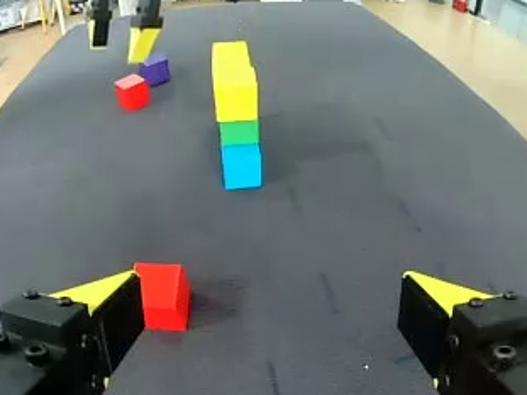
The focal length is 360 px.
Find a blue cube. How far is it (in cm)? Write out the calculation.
Location: (241, 160)
Endpoints: (242, 144), (242, 189)
Apparent span = 189 − 144 = 45 px
True span ≈ 3.7 cm
Distance from the camera = focal length × true span / apparent span = 360 × 3.7 / 45 = 29.6 cm
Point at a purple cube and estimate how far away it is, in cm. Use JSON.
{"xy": [155, 70], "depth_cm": 42.6}
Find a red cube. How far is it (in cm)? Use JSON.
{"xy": [165, 290], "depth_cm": 18.0}
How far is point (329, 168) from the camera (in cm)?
31.5
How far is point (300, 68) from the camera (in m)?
0.479
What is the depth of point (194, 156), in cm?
32.2
